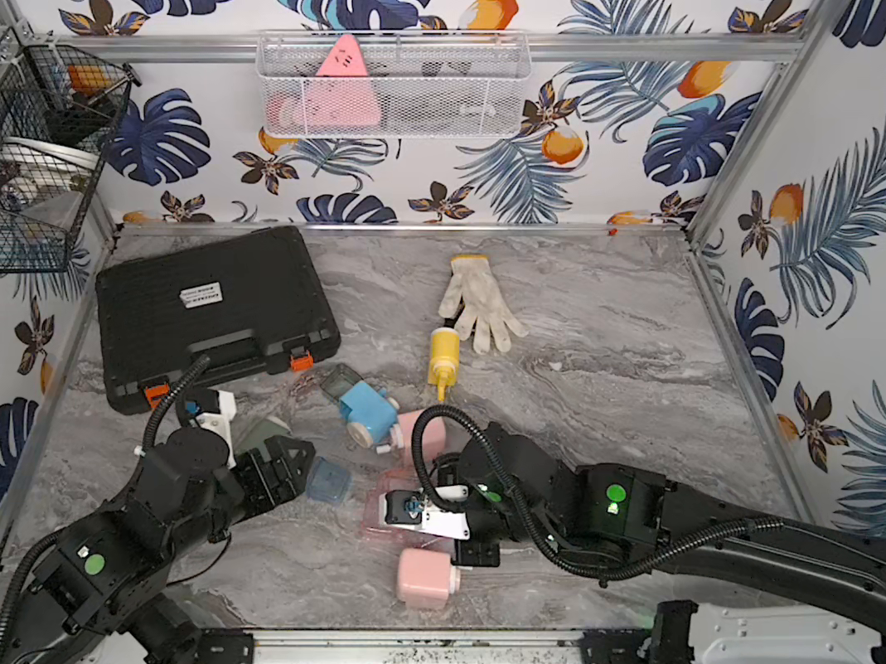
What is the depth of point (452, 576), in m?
0.764
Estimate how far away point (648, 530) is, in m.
0.498
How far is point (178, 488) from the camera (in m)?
0.528
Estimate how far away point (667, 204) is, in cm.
125.5
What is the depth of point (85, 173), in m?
0.825
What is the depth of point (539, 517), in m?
0.532
